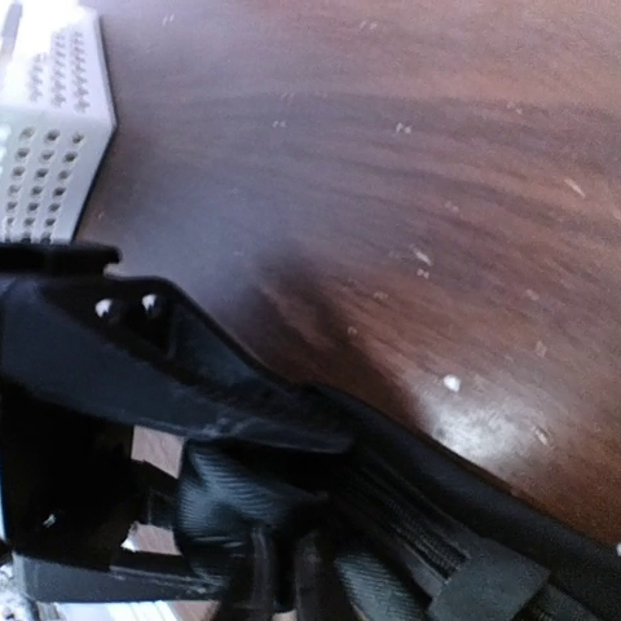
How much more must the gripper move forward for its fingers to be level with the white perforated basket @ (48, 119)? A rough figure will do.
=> 7 inches
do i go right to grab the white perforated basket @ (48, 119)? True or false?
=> False
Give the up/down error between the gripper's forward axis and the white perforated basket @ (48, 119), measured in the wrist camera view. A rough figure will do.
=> 4 inches up
